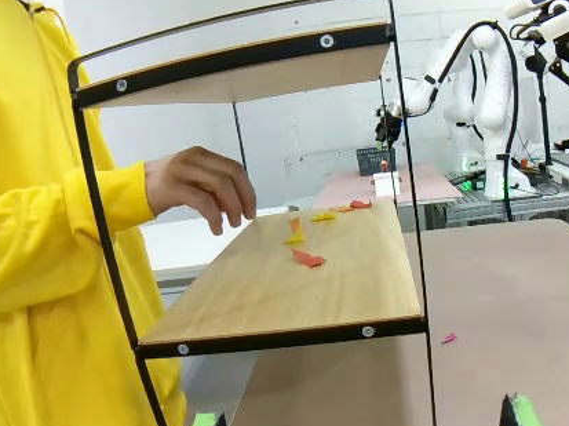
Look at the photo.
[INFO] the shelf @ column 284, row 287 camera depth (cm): 40.3
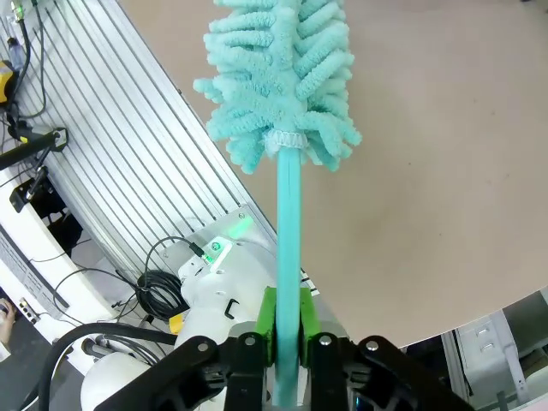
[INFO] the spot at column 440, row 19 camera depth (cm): 21.9
